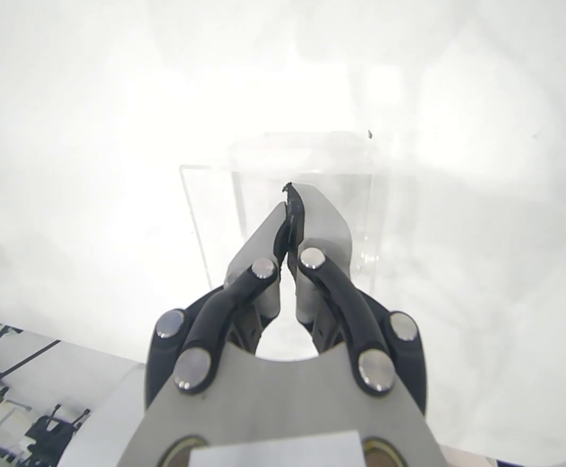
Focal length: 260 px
<question>What is the depth value of the spot at 260,380?</question>
<answer>It's about 0.070 meters away.</answer>
<question>How far does the spot at 194,201 lie from the point of view of this shot?</question>
<answer>Around 0.173 meters.</answer>
<question>Where along the depth axis is the spot at 529,446, counting from the camera?</question>
<answer>Roughly 0.212 meters from the viewpoint.</answer>
